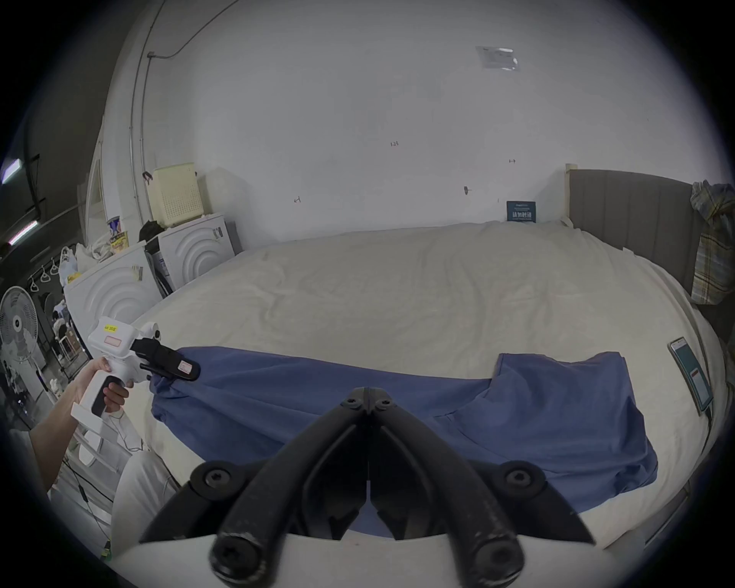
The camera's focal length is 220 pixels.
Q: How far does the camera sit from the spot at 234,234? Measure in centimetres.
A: approx. 148.0 cm
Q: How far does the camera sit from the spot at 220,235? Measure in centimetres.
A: approx. 126.1 cm
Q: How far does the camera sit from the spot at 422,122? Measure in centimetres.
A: approx. 84.8 cm
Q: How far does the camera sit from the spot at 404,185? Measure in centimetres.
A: approx. 103.2 cm
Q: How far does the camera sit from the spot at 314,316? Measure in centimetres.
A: approx. 41.1 cm
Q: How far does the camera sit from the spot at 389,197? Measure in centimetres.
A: approx. 108.2 cm
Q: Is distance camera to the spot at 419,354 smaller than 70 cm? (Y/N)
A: Y
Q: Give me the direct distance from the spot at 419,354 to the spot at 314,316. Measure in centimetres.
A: approx. 21.8 cm
